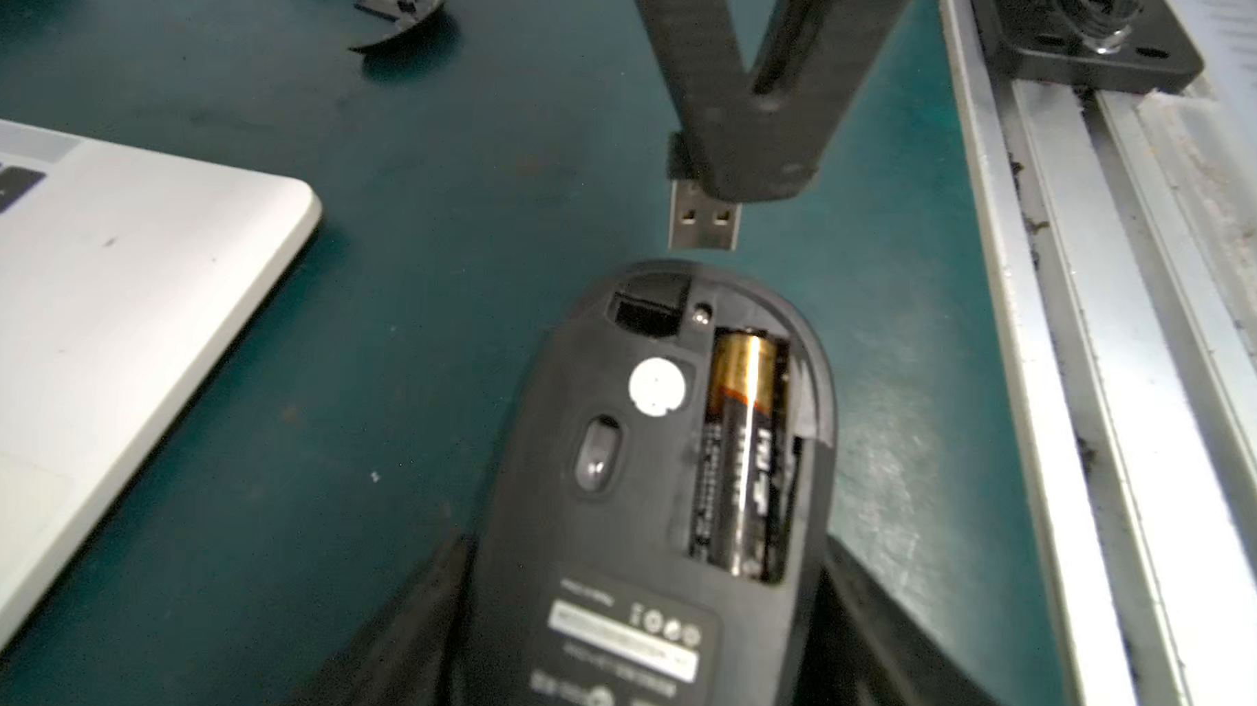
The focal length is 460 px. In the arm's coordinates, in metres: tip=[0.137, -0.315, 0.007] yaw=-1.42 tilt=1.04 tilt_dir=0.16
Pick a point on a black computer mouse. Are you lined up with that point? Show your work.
Black computer mouse: pixel (653, 473)
Spot straight below the gripper: (642, 562)
Gap right in the image ≈ 0.002 m
Gap up in the image ≈ 0.009 m
Image right, in the arm's axes = (cos(yaw), sin(yaw)) = (cos(-1.42), sin(-1.42)) = (0.150, -0.989)
Image up, in the arm's axes = (-sin(yaw), cos(yaw)) = (0.989, 0.150)
Move = gap right · image right + gap up · image up = 0.002 · (0.150, -0.989) + 0.009 · (0.989, 0.150) = (0.009, -0.001) m
Goal = tip + move = (0.137, -0.315) + (0.009, -0.001) = (0.146, -0.316) m
Length of the move = √(0.009² + (-0.001)²) = 0.009 m
Lined up (within 0.02 m)? 0.009 < 0.02, so yes
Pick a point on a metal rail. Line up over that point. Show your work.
Metal rail: pixel (1059, 328)
Spot straight below the gripper: (642, 562)
Gap right in the image ≈ 0.117 m
Gap up in the image ≈ 0.055 m
Image right, in the arm's axes = (cos(yaw), sin(yaw)) = (cos(-1.42), sin(-1.42)) = (0.150, -0.989)
Image up, in the arm's axes = (-sin(yaw), cos(yaw)) = (0.989, 0.150)
Move = gap right · image right + gap up · image up = 0.117 · (0.150, -0.989) + 0.055 · (0.989, 0.150) = (0.072, -0.107) m
Goal = tip + move = (0.137, -0.315) + (0.072, -0.107) = (0.209, -0.422) m
Length of the move = √(0.072² + (-0.107)²) = 0.129 m
Already lined up (within 0.02 m)? 0.129 ≥ 0.02, so no
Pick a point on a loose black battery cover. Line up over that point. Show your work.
Loose black battery cover: pixel (402, 14)
Spot straight below the gripper: (642, 562)
Gap right in the image ≈ -0.107 m
Gap up in the image ≈ 0.203 m
Image right, in the arm's axes = (cos(yaw), sin(yaw)) = (cos(-1.42), sin(-1.42)) = (0.150, -0.989)
Image up, in the arm's axes = (-sin(yaw), cos(yaw)) = (0.989, 0.150)
Move = gap right · image right + gap up · image up = -0.107 · (0.150, -0.989) + 0.203 · (0.989, 0.150) = (0.185, 0.136) m
Goal = tip + move = (0.137, -0.315) + (0.185, 0.136) = (0.322, -0.179) m
Length of the move = √(0.185² + 0.136²) = 0.230 m
Already lined up (within 0.02 m)? 0.230 ≥ 0.02, so no
